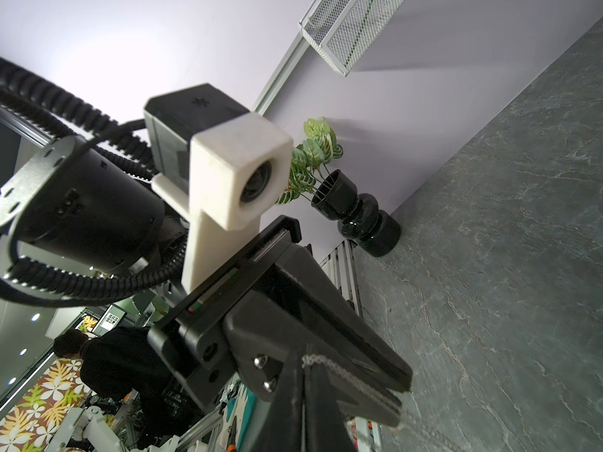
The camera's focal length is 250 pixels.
camera distance: pixel [548, 57] less than pixel [6, 279]? Yes or no? Answer: No
camera distance: pixel [349, 422] less than pixel [546, 77]? Yes or no? Answer: Yes
camera distance: pixel [225, 37] less than pixel [545, 215]? Yes or no? Answer: No
How long would a straight line from pixel [6, 279] to pixel [518, 164] be? Reply in plain English. Answer: The segment joining pixel [6, 279] and pixel [518, 164] has a length of 56cm.
Range to pixel [518, 164]? Reply in plain English. Answer: Measured from the camera, pixel [518, 164] is 39cm away.
